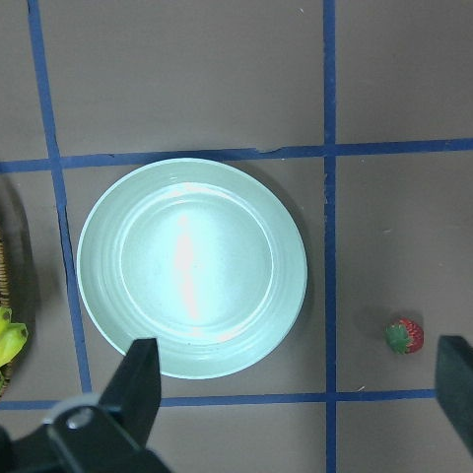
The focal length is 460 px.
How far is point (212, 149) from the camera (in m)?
0.398
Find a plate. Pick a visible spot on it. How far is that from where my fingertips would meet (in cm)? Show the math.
Where the fingertips would meet: at (297, 346), depth: about 15.9 cm
Plate: at (191, 258), depth: about 41.4 cm
Forward = object depth - fingertip depth = 41.4 - 15.9 = 25.5 cm
Right of the fingertips: about -7.6 cm
Down from the fingertips: about -1.7 cm
Total distance = sqrt(forward^2 + right^2 + down^2) = sqrt(25.5^2 + (-7.6)^2 + (-1.7)^2) = 26.7 cm
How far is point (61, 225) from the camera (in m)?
0.416
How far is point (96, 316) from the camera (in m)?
0.408
